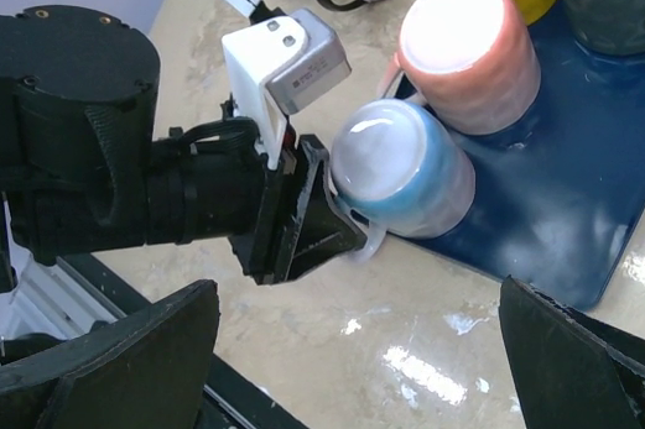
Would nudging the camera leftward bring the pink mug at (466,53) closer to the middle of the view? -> no
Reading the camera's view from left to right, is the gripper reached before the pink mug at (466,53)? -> yes
